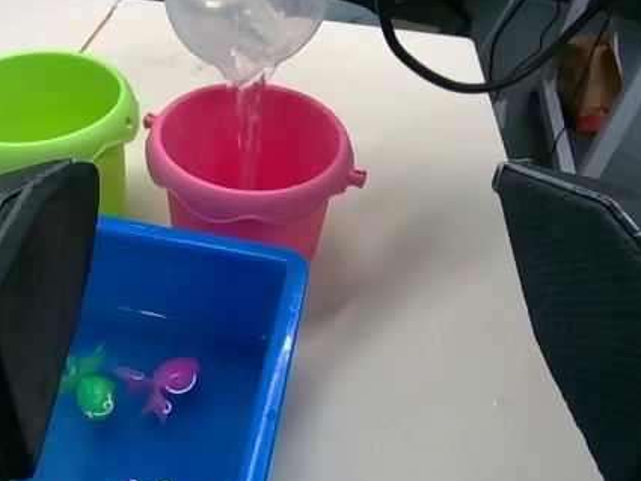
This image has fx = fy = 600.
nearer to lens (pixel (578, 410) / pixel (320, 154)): pixel (578, 410)
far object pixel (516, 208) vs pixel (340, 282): pixel (340, 282)
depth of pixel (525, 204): 9.3 centimeters
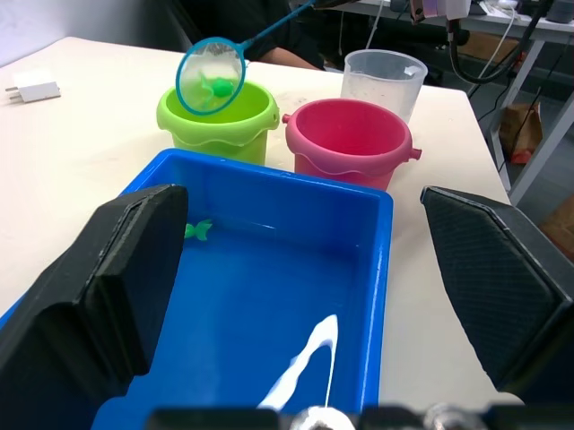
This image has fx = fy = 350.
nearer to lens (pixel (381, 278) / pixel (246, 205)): pixel (381, 278)
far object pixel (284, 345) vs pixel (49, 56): pixel (49, 56)
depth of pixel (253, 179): 27.5 centimeters
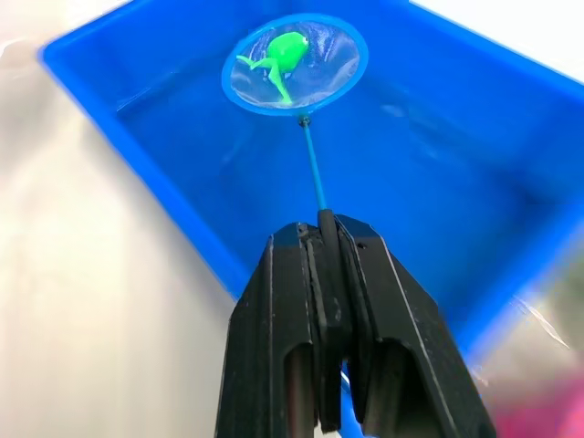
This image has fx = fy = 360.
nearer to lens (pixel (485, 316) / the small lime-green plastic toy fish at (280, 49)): pixel (485, 316)
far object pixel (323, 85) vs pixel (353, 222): pixel (323, 85)
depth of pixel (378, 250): 7.0 centimeters
